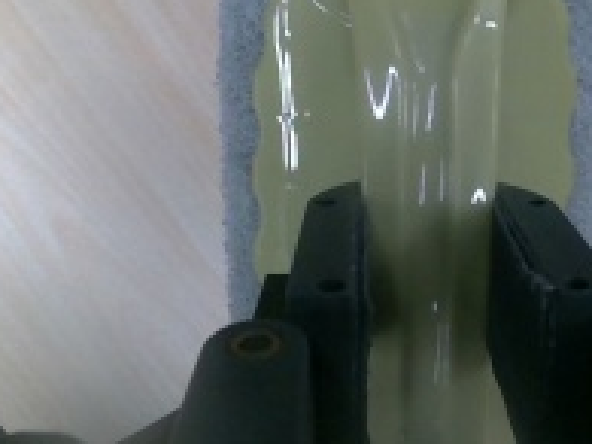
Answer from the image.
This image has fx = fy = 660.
**Question:** Which lies at a shorter distance from the camera: point <402, 196> or point <77, 147>?
**Answer:** Point <402, 196> is in front.

**Question:** Give the 3D distance separating point <305, 393> and point <77, 147>. A rough figure will do.
**Answer:** Looks like 8 inches.

**Question:** Tell me the distance between the camera and point <174, 281>. A rough figure will do.
**Answer:** Roughly 10 inches from the viewpoint.

**Question:** How much distance separates the camera from point <308, 305>? A rough figure will do.
**Answer:** Approximately 3 inches.

**Question:** How do point <305, 393> and point <517, 208> compare, which is closer to the camera?
**Answer:** Point <305, 393> is closer to the camera.

**Question:** distance from camera to point <578, 308>? A rough figure will do.
**Answer:** Somewhere near 3 inches.

**Question:** Any idea how far point <174, 281> is from point <578, 308>? A rough figure will do.
**Answer:** Estimated: 8 inches.

